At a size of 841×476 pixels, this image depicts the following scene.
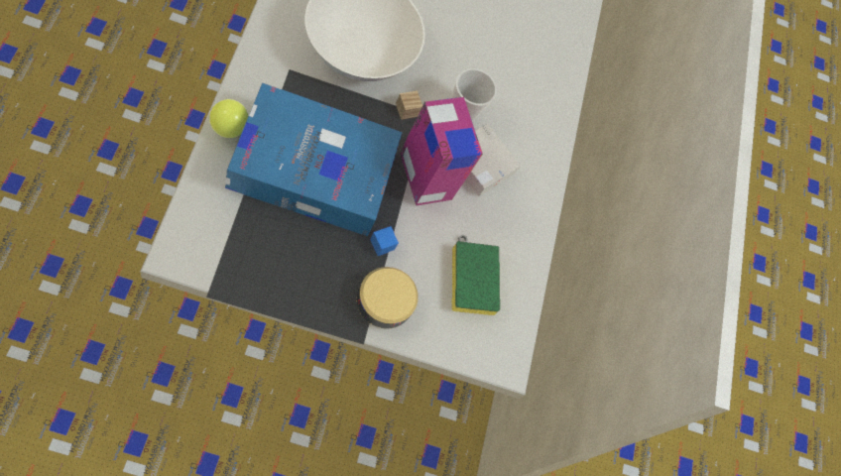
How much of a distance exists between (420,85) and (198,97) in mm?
950

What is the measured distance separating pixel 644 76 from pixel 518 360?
0.78 meters

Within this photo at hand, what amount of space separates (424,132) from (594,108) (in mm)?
920

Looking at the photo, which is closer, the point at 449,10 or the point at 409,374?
the point at 449,10

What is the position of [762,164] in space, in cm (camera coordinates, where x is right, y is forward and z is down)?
(101.7, 254.3, -22.0)

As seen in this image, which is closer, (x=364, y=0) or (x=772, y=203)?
(x=364, y=0)

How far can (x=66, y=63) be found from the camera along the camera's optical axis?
2.11 meters

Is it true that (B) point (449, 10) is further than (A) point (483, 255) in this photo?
Yes

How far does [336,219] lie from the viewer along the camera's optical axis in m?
1.25

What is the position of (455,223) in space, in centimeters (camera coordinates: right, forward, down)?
(5.5, 132.4, -2.2)

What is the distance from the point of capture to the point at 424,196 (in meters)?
1.29

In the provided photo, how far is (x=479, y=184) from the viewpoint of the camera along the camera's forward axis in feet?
4.37

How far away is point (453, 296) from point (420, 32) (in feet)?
1.43

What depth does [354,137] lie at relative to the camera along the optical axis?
1266 millimetres

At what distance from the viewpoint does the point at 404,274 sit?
1232mm

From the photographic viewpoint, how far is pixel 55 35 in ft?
6.99

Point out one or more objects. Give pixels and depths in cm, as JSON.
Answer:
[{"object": "cup", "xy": [475, 90], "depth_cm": 138.5}, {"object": "box", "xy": [440, 151], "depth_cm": 118.3}]

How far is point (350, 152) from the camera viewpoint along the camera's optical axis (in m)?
1.25
